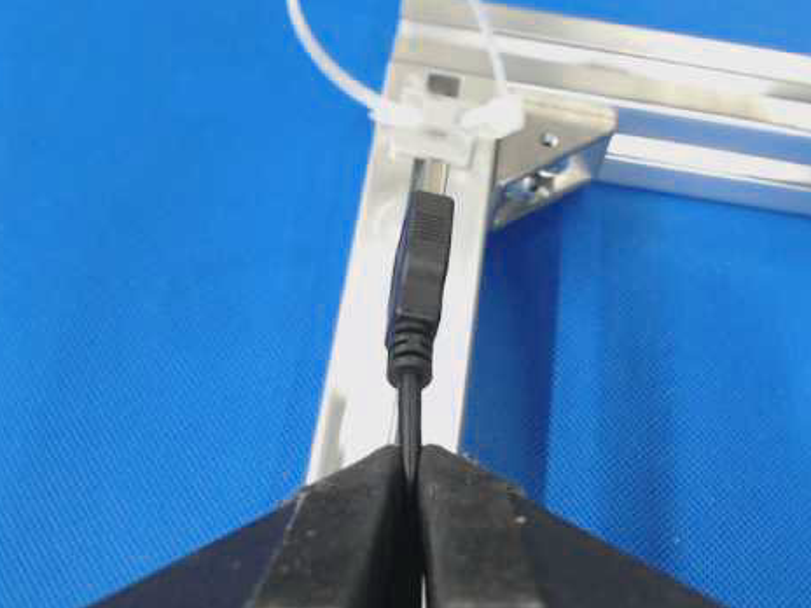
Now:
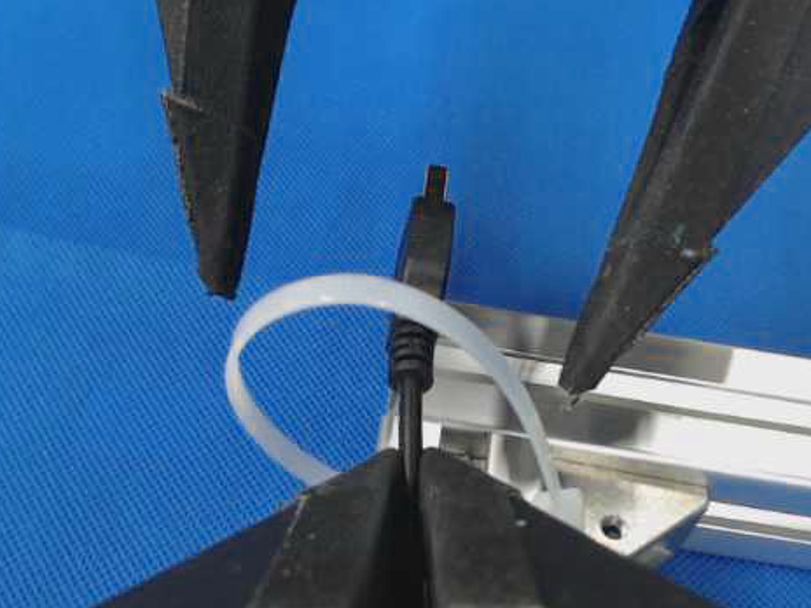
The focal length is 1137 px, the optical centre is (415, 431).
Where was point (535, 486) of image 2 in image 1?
[492, 98]
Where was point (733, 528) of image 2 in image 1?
[636, 160]
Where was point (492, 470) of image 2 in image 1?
[463, 98]
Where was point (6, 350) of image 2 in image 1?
[112, 38]
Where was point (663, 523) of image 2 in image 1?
[581, 138]
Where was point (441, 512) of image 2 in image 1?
on the gripper
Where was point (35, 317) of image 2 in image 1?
[132, 18]
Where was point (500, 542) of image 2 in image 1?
on the gripper
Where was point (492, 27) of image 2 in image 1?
out of view
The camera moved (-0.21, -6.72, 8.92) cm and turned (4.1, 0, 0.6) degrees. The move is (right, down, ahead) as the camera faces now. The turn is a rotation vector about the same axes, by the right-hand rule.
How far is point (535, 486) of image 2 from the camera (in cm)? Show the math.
Match in image 1: (492, 98)
Lens distortion: small
Without the rotation = (492, 98) rotated by (-4.1, 0, -0.6) degrees = (488, 184)
Shift in y = 184 - 486 = -302 px
Pixels from centre = 184 - 431 = -247 px
Depth = (focal length · move down - pixels from centre · move ahead) / shift = (1137 · (-6.72) - (-247) · 8.92) / (-302) = (-7640.64 - (-2203.24)) / (-302) = -5437.4 / (-302) = 18.0 cm
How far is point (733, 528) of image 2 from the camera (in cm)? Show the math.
Match in image 1: (636, 160)
Lens distortion: small
Without the rotation = (636, 160) rotated by (-4.1, 0, -0.6) degrees = (630, 242)
Shift in y = 242 - 528 = -286 px
Pixels from centre = 242 - 431 = -189 px
Depth = (focal length · move down - pixels from centre · move ahead) / shift = (1137 · (-6.72) - (-189) · 8.92) / (-286) = (-7640.64 - (-1685.88)) / (-286) = -5954.76 / (-286) = 20.8 cm
